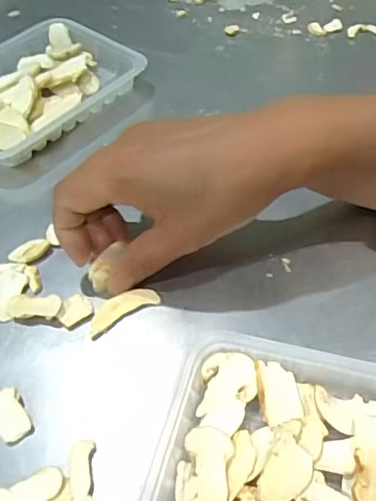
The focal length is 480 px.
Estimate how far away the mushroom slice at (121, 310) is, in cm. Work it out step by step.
Endpoints: (90, 333), (158, 295)
True size ≈ 4.9 cm
Size in the image = √((158 − 90)² + (333 − 295)²) = 78 px
Distance = focal length × true size ÷ size in the image = 480 × 4.9 ÷ 78 = 30.2 cm
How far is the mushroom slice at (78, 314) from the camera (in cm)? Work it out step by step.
Endpoints: (58, 313), (94, 313)
True size ≈ 2.2 cm
Size in the image = 94 − 58 = 36 px
Distance = focal length × true size ÷ size in the image = 480 × 2.2 ÷ 36 = 29.3 cm
